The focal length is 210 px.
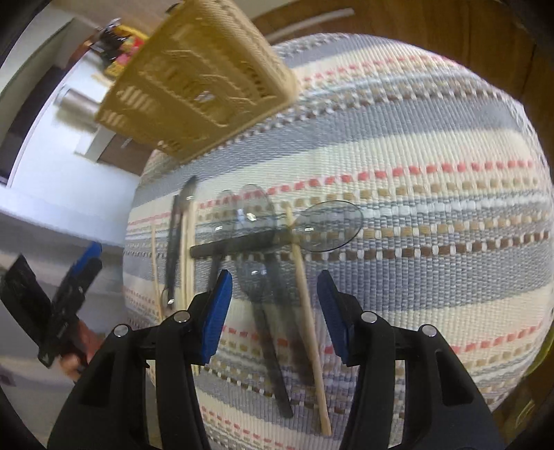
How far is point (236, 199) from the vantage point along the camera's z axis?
0.202 m

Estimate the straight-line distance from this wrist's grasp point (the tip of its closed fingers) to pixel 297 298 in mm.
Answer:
32

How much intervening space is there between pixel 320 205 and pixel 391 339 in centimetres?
11.2

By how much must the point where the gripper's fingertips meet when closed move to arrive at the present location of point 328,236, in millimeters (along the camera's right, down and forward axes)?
(36, -29, 20)

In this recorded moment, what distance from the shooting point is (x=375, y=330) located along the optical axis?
67 millimetres

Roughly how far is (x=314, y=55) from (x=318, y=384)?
0.327 metres

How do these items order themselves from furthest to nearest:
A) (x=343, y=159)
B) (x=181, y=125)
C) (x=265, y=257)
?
(x=181, y=125) > (x=265, y=257) > (x=343, y=159)

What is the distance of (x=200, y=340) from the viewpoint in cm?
7.0

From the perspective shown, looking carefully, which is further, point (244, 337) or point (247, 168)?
point (247, 168)

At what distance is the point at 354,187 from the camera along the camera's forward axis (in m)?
0.145

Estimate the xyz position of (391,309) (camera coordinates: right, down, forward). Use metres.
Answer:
(0.076, 0.055, 0.116)

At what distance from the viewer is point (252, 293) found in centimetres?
17.3

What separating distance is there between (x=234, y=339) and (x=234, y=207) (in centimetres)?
12.5

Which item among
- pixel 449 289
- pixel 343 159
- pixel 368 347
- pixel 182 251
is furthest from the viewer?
pixel 182 251

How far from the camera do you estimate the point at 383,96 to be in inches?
5.57

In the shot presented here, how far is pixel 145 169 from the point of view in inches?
13.76

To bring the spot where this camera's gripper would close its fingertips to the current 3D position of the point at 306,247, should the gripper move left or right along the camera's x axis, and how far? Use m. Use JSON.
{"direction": "right", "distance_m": 0.022}

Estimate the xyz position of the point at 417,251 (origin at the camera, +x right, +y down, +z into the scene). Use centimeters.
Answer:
(9.1, 1.7, 11.5)

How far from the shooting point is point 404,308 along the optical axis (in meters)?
0.112

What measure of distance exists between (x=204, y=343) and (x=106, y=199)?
0.705 m

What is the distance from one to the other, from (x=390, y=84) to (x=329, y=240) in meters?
0.151

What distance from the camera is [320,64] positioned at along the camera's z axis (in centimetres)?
18.2

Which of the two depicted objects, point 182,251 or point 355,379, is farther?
point 182,251

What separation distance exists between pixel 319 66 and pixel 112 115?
0.228 meters

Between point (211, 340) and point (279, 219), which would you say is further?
point (279, 219)

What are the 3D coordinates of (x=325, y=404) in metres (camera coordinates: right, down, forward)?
(0.039, 0.140, 0.119)

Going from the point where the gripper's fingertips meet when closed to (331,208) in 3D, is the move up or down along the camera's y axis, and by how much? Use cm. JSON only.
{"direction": "up", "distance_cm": 4.9}
